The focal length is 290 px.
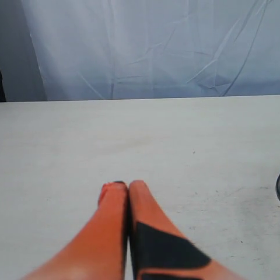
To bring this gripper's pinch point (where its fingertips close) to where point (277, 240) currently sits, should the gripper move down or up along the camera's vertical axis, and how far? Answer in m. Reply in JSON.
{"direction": "down", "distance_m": 0.084}

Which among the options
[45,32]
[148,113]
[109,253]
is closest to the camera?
[109,253]

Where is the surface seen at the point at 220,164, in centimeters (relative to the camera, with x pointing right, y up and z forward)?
(12.4, -3.7, 45.5)

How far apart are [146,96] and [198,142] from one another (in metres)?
0.28

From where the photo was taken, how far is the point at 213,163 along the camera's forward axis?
45.7cm

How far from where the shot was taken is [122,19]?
0.65 metres

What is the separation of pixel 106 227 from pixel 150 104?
0.58 metres

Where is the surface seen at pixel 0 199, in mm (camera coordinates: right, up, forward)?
(-196, -84, 402)

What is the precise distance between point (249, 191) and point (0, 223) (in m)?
0.33

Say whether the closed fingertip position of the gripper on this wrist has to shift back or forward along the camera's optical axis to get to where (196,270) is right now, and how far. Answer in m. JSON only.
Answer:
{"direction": "back", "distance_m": 0.058}

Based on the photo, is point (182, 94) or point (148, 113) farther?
point (182, 94)

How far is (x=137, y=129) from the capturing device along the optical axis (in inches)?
21.89

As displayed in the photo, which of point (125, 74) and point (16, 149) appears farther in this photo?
point (125, 74)

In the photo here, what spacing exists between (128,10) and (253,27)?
28.0 cm

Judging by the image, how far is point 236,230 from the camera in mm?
347

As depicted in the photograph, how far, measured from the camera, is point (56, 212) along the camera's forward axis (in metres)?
0.38

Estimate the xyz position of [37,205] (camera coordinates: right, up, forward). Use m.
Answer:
(-0.140, -0.088, 0.390)

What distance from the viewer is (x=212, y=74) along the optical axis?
709mm

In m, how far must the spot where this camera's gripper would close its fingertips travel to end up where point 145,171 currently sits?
0.33

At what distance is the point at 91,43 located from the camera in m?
0.69

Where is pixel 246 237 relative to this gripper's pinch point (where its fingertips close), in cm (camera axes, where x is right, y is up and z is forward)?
(12.4, -8.3, 21.7)

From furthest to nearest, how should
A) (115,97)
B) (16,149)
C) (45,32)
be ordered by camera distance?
(115,97)
(45,32)
(16,149)

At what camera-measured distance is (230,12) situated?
25.02 inches

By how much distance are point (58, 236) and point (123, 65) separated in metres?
0.47

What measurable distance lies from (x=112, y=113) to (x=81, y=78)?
18.1 cm

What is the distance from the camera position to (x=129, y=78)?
0.72 meters

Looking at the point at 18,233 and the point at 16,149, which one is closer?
the point at 18,233
